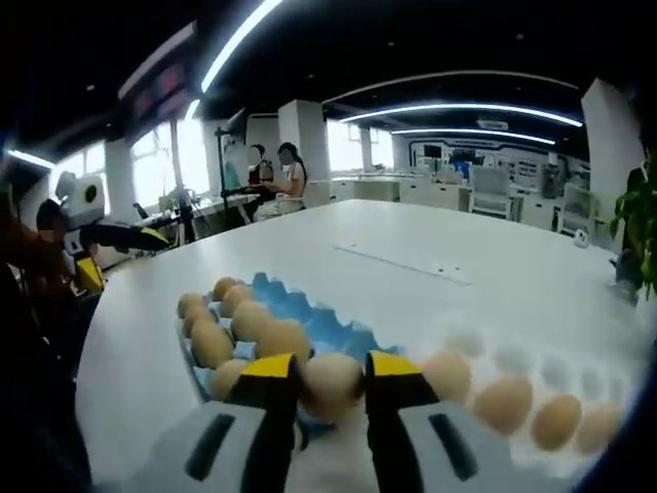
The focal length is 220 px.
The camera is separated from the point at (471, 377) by 0.102 m.
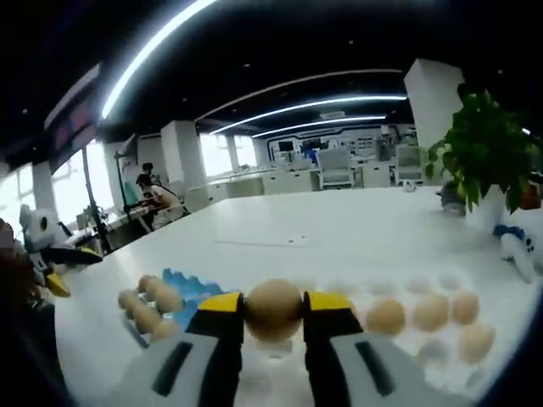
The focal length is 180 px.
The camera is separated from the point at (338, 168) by 2.296 m.
